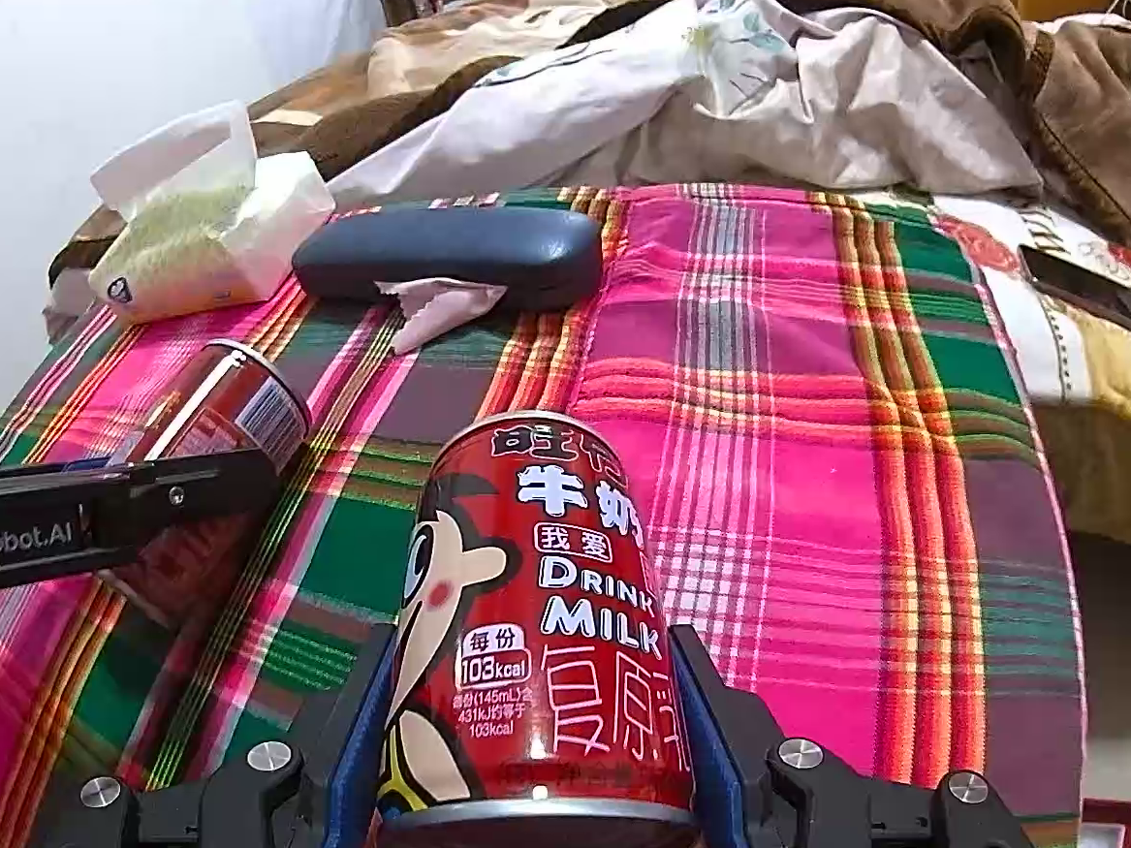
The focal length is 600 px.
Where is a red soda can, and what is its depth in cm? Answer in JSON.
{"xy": [537, 757], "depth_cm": 7.4}
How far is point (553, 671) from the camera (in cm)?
8.2
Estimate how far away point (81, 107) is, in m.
0.879
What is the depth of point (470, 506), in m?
0.105
